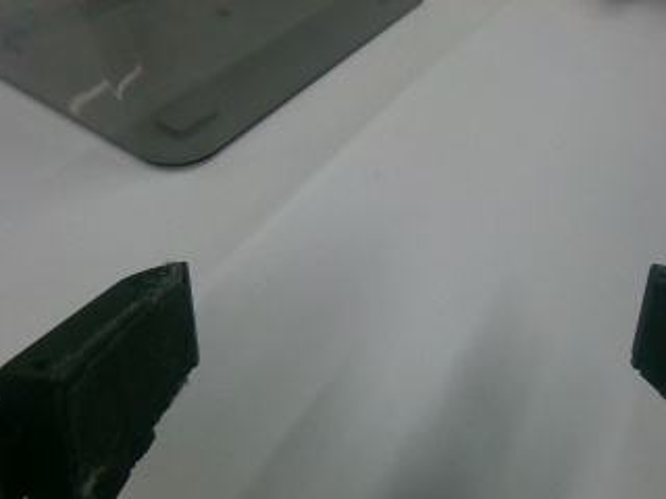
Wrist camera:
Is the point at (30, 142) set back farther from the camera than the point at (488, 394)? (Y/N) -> Y.
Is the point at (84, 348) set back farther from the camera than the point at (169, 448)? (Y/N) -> N.
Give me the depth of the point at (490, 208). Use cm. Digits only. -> 18.7
